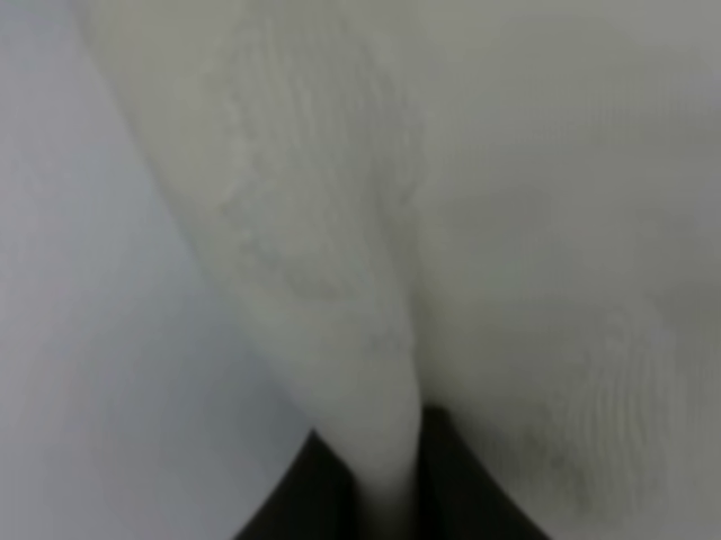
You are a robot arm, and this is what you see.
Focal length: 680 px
Distance of pixel (596, 141) from the lens? Report lengths in meters. Return JSON. Answer: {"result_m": 0.105}
Camera distance of pixel (592, 447)? Report lengths in meters. Return JSON. Answer: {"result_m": 0.117}
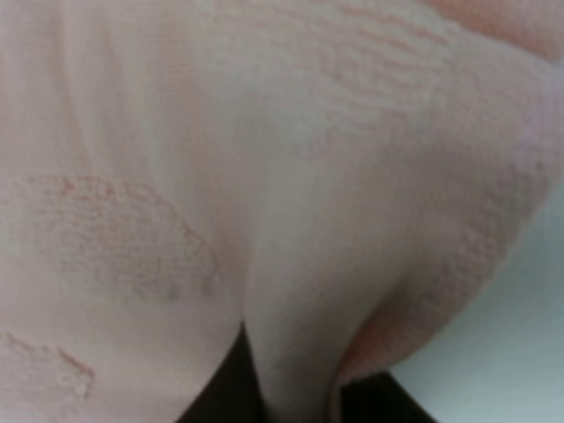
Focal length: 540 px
Distance of pixel (249, 402) from the lens? Report lengths in meters. Return JSON. Answer: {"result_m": 0.085}
Camera distance of pixel (241, 356)? Report lengths in meters. Return JSON. Answer: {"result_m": 0.098}
